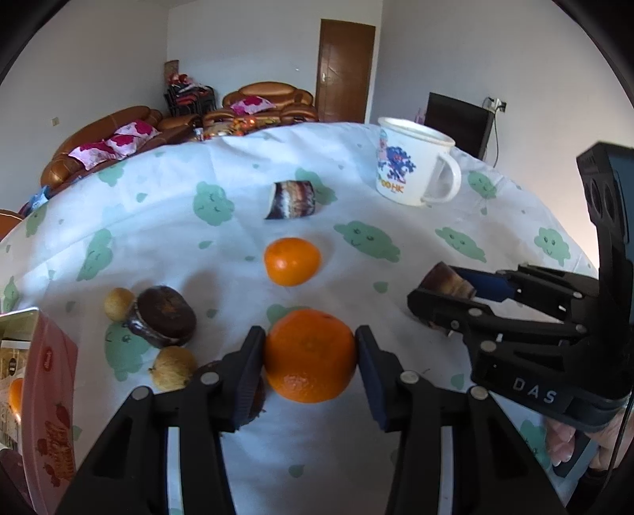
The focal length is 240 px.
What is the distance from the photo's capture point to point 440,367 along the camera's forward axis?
0.132m

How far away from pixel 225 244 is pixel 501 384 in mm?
215

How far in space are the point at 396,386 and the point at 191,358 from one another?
0.103 m

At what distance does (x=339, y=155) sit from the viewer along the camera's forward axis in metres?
0.306

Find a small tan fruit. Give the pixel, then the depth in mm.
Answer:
(118, 303), 131 mm

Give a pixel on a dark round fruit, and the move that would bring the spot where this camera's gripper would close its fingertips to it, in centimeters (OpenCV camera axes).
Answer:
[165, 316], offset (-8.4, -0.9, -1.0)

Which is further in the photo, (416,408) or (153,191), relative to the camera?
(153,191)

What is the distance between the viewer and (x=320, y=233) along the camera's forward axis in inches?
8.63

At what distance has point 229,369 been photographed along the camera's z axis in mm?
82

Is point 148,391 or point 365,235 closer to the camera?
point 148,391

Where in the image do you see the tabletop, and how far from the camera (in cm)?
(167, 238), 20.5 cm

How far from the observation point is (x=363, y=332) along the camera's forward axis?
4.25 inches

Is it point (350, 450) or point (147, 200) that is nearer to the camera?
point (350, 450)

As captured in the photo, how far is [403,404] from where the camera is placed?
0.066 metres

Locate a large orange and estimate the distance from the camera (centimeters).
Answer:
[310,355], 9.7 centimeters

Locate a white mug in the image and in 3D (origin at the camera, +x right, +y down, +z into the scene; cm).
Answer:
(412, 170), at (11.7, -11.4, 24.1)

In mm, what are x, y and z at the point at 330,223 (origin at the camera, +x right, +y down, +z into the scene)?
(20, -46, 232)

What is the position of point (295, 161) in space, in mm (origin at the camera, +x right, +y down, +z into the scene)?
(-18, -137, 281)

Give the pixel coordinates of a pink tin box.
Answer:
(48, 404)

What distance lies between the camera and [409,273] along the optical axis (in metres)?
0.190

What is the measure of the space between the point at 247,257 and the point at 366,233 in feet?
0.368

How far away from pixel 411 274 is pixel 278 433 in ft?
0.508

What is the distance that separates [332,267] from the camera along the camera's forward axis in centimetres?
19.0
